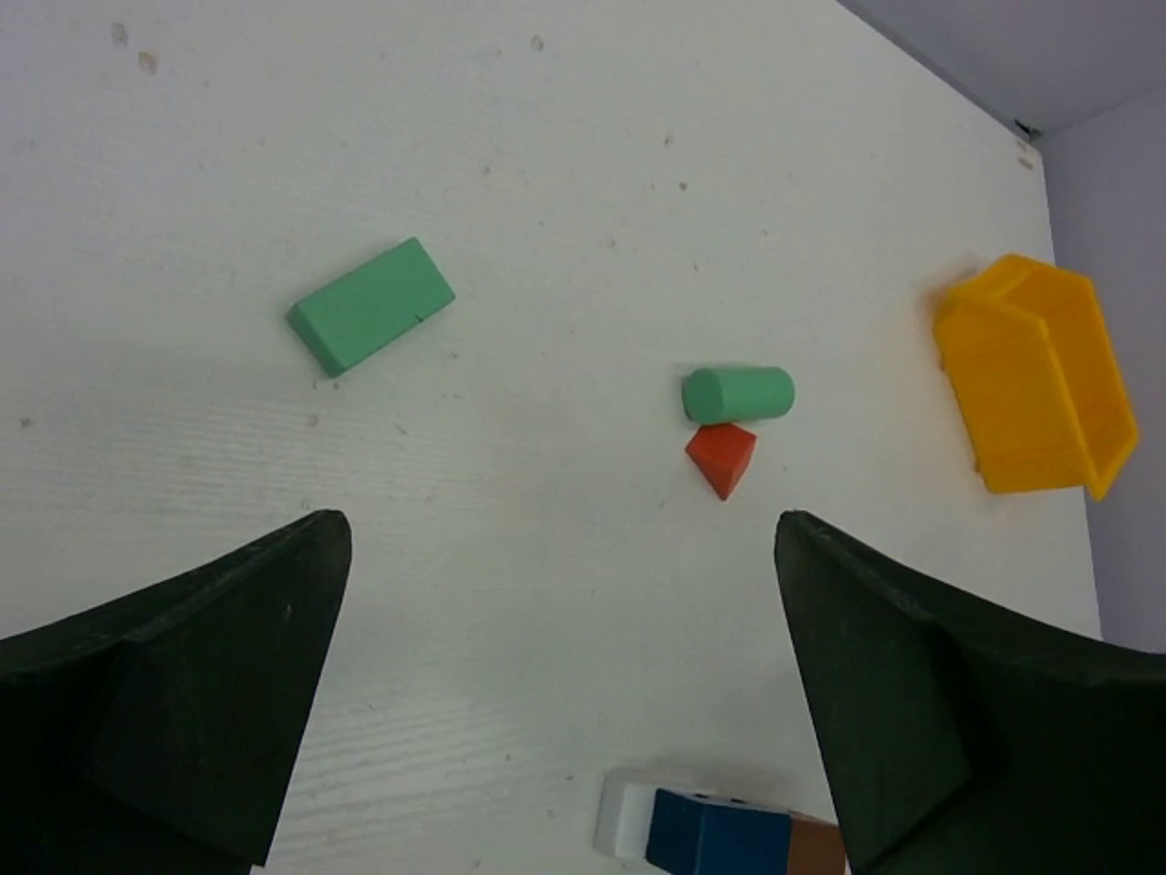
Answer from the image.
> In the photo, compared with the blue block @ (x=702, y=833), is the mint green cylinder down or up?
up
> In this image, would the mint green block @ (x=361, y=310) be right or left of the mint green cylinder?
left
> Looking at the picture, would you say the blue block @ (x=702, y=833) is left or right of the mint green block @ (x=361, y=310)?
right
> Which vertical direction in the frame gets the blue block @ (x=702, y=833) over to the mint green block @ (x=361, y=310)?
up
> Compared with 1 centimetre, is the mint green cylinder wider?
Yes.
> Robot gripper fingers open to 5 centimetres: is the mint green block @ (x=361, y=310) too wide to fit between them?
No.
